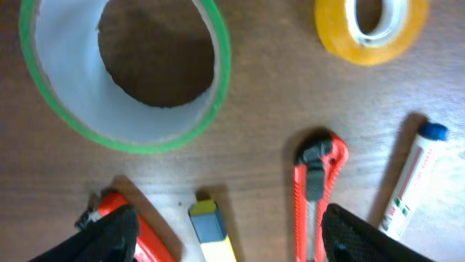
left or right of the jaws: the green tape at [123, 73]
Left
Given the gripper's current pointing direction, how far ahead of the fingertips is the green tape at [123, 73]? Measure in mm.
84 millimeters
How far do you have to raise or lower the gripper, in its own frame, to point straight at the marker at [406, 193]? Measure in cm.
Down by 4.6 centimeters
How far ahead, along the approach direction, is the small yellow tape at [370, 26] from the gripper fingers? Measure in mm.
82 millimeters
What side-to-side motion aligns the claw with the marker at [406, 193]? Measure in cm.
Right by 13.0 centimeters
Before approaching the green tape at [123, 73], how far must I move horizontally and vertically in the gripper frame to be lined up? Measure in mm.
Left by 71 millimeters; up by 39 millimeters
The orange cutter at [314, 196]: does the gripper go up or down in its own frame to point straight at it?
Down
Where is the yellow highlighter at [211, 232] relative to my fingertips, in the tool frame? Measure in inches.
Left by 0.7 inches; down by 3.3 inches; forward by 2.5 inches
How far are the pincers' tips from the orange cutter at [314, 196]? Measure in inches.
4.1 inches
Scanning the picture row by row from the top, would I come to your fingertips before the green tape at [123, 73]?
No
